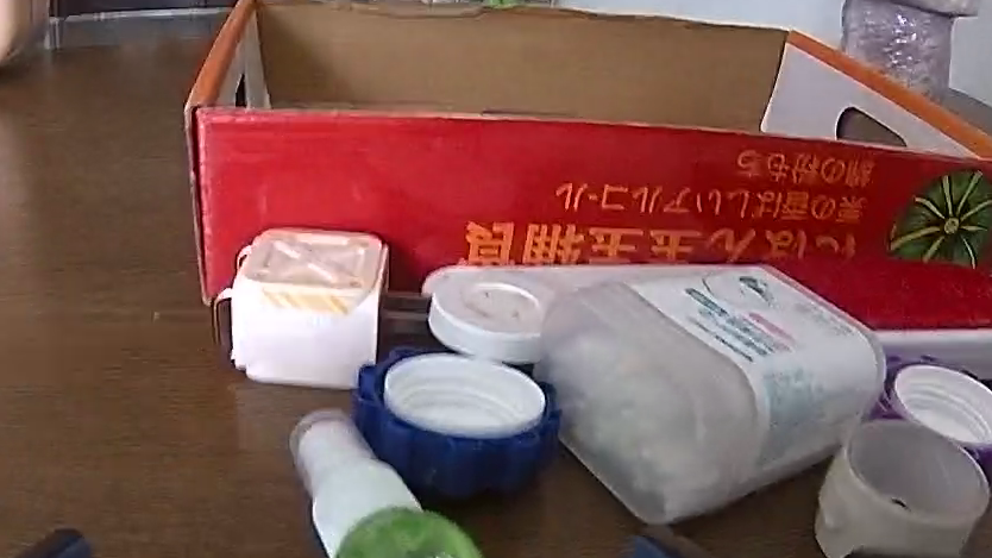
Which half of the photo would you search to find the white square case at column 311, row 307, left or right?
left
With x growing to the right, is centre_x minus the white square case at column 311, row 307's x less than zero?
no
